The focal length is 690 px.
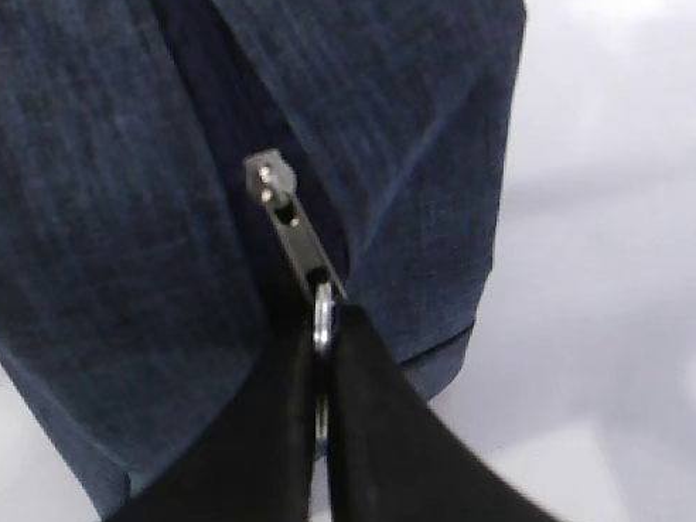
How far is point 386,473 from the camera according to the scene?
0.073m

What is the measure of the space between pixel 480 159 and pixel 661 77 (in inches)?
10.23

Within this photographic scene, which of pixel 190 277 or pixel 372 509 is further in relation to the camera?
pixel 190 277

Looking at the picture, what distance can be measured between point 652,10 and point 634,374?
0.207 metres

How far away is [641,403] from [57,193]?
0.737 ft

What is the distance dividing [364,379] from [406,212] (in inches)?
1.56

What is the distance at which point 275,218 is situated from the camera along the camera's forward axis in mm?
99

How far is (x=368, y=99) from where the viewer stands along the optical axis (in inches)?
3.99

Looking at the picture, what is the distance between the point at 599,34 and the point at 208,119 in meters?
0.308

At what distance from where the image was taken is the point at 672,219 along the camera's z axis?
0.966ft

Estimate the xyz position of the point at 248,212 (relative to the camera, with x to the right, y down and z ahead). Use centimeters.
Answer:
(-1.5, -0.7, 10.1)

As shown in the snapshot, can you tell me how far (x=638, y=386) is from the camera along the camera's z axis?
258 millimetres

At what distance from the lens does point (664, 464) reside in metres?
0.245

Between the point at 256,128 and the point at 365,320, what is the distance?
0.115 feet

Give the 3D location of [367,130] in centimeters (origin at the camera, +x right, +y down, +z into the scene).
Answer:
(0.3, -1.9, 10.2)

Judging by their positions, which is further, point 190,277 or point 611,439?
point 611,439

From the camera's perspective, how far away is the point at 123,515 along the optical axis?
0.215 ft

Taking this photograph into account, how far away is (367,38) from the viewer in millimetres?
100

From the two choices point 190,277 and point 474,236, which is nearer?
point 190,277

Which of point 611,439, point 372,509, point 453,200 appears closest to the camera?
point 372,509

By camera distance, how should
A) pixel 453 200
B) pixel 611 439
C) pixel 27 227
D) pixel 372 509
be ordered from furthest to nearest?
pixel 611 439
pixel 453 200
pixel 27 227
pixel 372 509

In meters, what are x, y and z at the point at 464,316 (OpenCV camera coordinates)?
(0.027, 0.013, 0.166)

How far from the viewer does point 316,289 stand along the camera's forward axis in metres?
0.109
